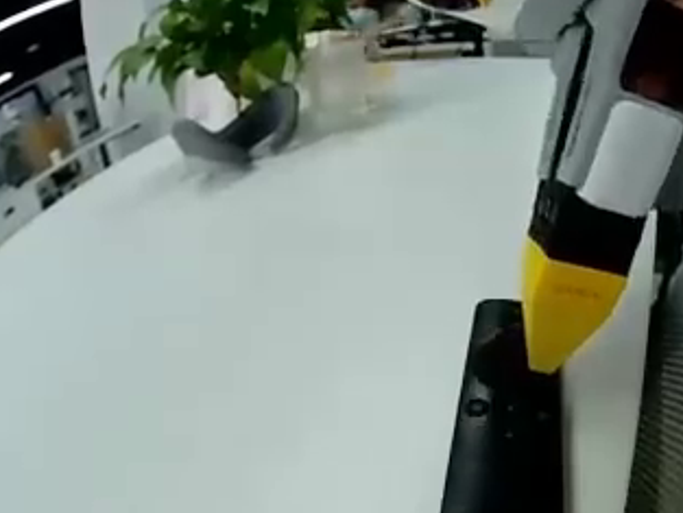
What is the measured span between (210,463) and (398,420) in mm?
83

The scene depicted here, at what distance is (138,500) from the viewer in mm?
168

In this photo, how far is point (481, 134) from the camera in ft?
1.651

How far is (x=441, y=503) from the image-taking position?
12.5 cm

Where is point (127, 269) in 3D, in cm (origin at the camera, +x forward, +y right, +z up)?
(39.2, -19.8, 0.0)

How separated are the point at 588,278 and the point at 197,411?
0.587ft

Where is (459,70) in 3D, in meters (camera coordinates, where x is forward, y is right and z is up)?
(1.055, 0.251, 0.466)

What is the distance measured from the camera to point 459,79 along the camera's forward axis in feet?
2.999

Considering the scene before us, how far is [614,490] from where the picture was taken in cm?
11.7

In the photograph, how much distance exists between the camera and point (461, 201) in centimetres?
33.8

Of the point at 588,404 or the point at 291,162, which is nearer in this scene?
the point at 588,404

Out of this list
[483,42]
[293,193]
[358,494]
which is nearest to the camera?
[358,494]

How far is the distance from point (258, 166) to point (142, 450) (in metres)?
0.410

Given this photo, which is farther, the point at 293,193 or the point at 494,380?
the point at 293,193

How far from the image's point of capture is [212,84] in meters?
0.650

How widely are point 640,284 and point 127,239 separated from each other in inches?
18.60

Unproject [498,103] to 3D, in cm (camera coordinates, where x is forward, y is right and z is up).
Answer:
(65.2, 21.9, 24.1)

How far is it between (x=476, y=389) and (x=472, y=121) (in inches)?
19.05

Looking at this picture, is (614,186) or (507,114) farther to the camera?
(507,114)

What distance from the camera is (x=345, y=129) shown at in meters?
0.629

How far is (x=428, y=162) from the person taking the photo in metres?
0.433

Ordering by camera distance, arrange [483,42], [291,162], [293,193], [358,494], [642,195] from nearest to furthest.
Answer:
[642,195]
[358,494]
[293,193]
[291,162]
[483,42]
